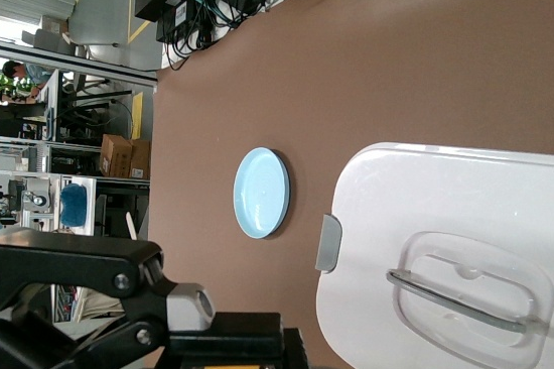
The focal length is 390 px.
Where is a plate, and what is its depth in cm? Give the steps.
Position in the image: (261, 189)
Opposite edges: (261, 147), (261, 237)
Size in the image = 237 - 147 = 90 px
True size ≈ 18.0 cm
Distance from the camera = focal length * true size / size in the image = 390 * 18.0 / 90 = 78.0 cm
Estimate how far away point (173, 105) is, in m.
1.22
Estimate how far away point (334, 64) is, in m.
0.65
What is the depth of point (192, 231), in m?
1.07
